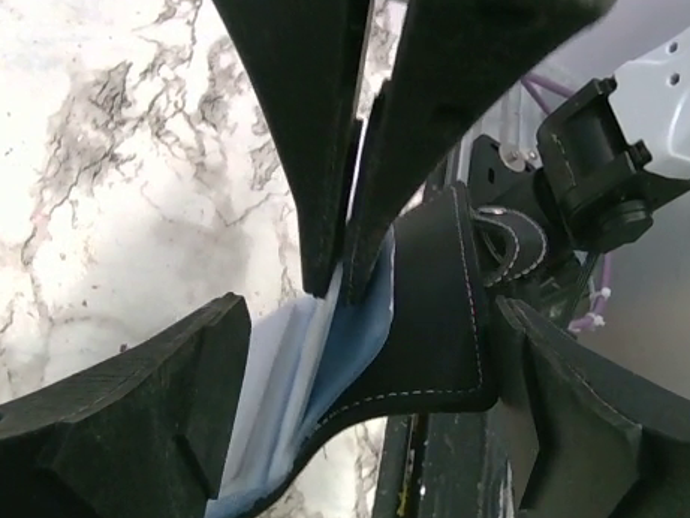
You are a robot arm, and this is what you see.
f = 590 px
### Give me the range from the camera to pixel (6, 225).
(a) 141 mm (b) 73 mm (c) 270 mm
(c) 270 mm

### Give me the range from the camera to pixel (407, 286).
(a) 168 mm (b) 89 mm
(a) 168 mm

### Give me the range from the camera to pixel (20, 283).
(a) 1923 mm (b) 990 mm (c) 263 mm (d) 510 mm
(c) 263 mm

